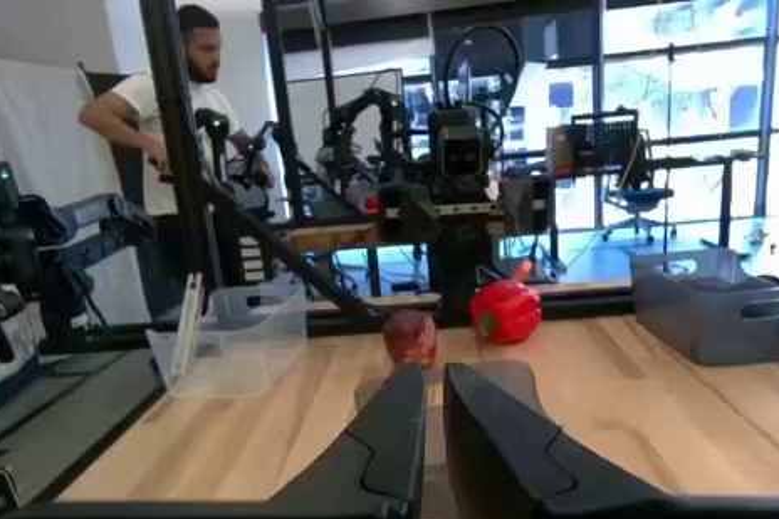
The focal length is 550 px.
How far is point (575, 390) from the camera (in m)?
0.55
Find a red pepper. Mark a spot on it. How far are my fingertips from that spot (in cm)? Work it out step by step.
Where the fingertips would meet: at (445, 394), depth ~ 10.9 cm
Red pepper: at (504, 304), depth ~ 67.6 cm
Forward = object depth - fingertip depth = 67.6 - 10.9 = 56.7 cm
Right of the fingertips ~ 12.7 cm
Down from the fingertips ~ -1.5 cm
Distance = sqrt(forward**2 + right**2 + down**2) = sqrt(56.7**2 + 12.7**2 + (-1.5)**2) = 58.1 cm
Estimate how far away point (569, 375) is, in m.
0.59
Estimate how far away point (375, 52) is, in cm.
358.1
